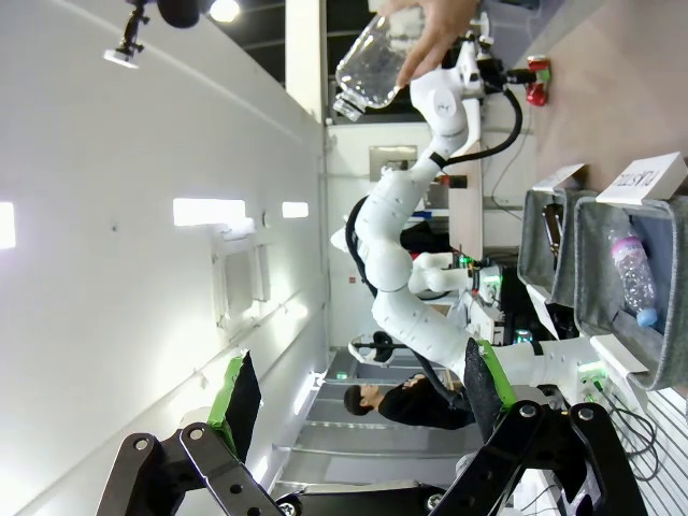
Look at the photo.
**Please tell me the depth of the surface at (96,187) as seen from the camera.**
Around 1596 mm

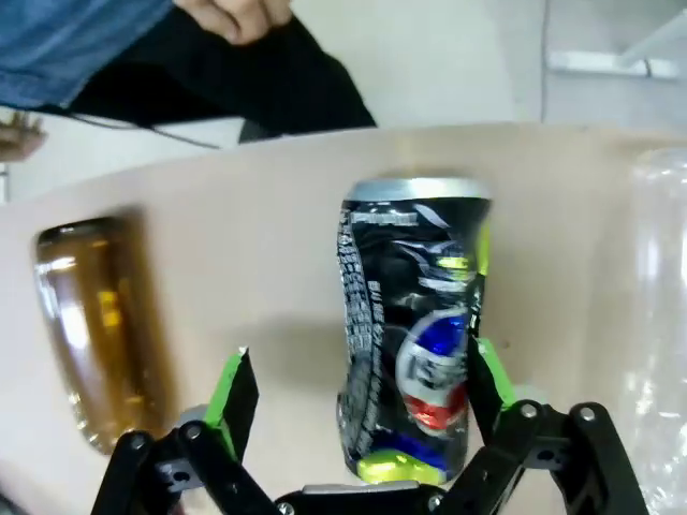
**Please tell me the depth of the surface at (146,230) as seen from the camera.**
Around 187 mm

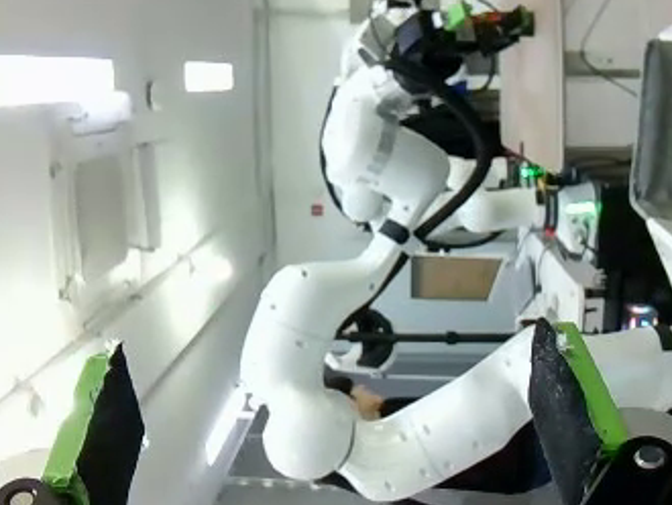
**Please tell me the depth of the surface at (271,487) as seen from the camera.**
Around 4728 mm

